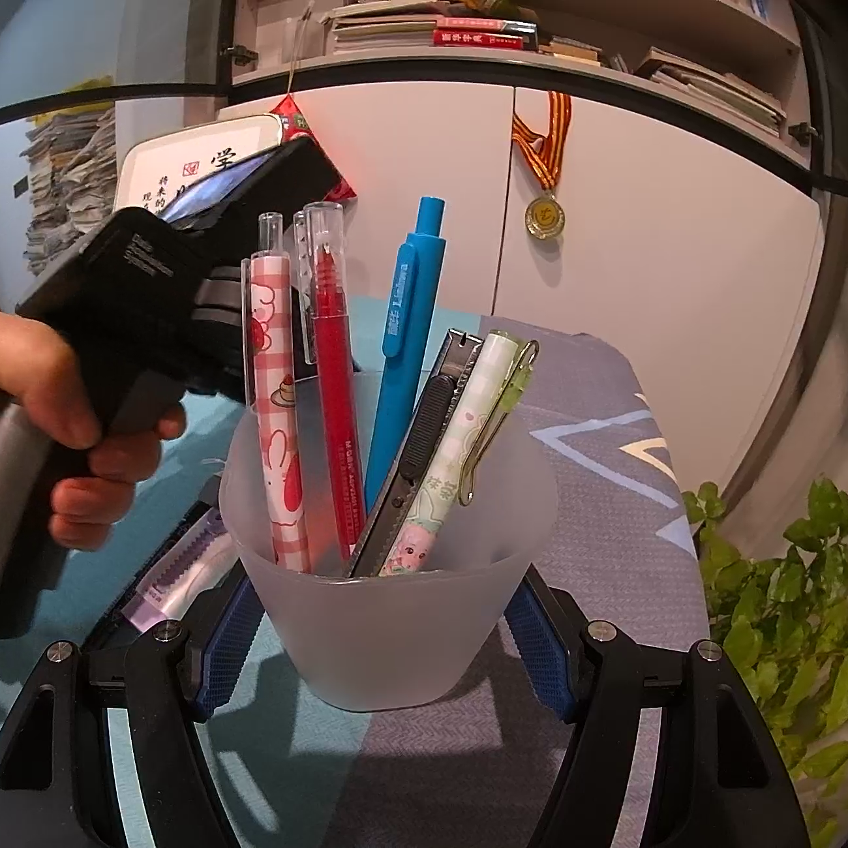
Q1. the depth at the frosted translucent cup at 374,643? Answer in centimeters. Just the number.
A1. 8.1

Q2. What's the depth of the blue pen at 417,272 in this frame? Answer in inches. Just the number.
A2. 3.6

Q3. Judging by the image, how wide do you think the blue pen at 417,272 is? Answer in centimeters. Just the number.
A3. 1.1

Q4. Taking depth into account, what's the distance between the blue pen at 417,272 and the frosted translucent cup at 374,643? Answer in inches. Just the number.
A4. 3.4

